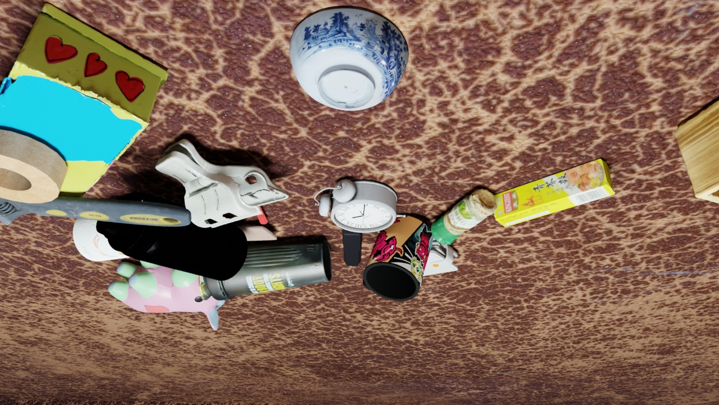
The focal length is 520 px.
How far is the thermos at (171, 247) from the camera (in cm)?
70.7
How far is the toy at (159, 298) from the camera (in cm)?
94.8
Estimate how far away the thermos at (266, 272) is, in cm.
85.3
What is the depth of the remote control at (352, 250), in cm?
86.1
